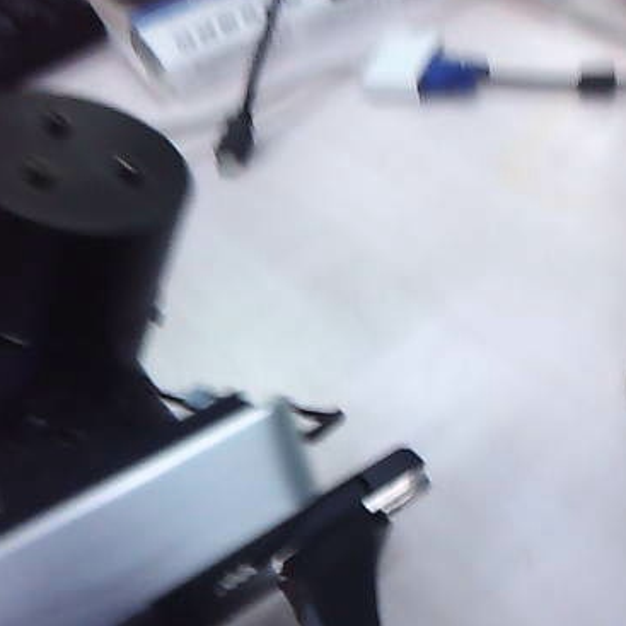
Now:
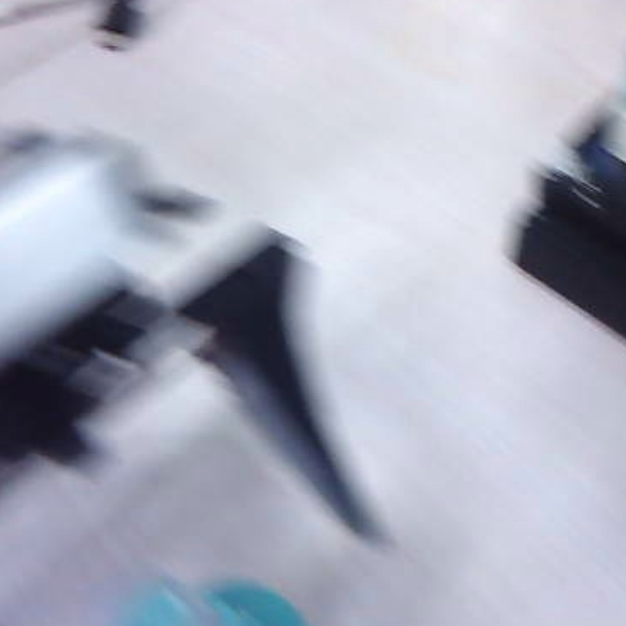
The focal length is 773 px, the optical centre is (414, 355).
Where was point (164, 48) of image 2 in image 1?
[277, 174]
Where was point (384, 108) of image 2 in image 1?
[491, 235]
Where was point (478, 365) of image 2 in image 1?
[597, 511]
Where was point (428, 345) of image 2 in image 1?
[544, 486]
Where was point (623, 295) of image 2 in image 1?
out of view
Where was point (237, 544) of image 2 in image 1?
out of view
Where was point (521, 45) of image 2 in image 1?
out of view
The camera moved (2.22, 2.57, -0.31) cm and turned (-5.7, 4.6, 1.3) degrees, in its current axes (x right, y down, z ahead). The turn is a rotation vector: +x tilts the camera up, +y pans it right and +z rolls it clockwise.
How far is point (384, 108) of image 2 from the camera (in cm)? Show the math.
In image 1: (491, 235)
Lens distortion: small
Without the rotation = (491, 235) rotated by (5.7, -4.6, -1.3) degrees = (426, 154)
Disparity in y = 154 - 108 = 46 px
Pixels from centre = 154 - 355 = -201 px
Depth = (focal length * move down - pixels from centre * move ahead) / disparity = (773 * 2.57 - (-201) * (-0.31)) / 46 = (1986.61 - 62.31) / 46 = 1924.3 / 46 = 41.8 cm
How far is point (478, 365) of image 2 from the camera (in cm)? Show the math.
In image 1: (597, 511)
Lens distortion: small
Without the rotation = (597, 511) rotated by (5.7, -4.6, -1.3) degrees = (533, 427)
Disparity in y = 427 - 365 = 62 px
Pixels from centre = 427 - 355 = 72 px
Depth = (focal length * move down - pixels from centre * move ahead) / disparity = (773 * 2.57 - 72 * (-0.31)) / 62 = (1986.61 - (-22.32)) / 62 = 2008.93 / 62 = 32.4 cm
